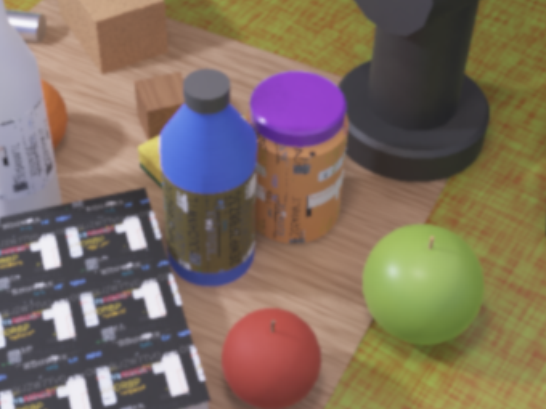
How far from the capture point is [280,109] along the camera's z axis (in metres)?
0.680

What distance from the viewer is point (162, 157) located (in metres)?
0.651

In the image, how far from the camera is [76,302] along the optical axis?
2.199 feet

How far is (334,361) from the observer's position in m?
0.682

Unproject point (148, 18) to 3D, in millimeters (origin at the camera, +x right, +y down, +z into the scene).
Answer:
(-110, -164, 861)

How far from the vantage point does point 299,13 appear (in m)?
0.948

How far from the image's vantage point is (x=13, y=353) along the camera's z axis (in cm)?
64.2

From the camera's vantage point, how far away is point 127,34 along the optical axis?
2.825ft

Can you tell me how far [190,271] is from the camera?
0.714 metres

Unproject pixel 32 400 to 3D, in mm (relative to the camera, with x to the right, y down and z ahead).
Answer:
(-148, 120, 620)
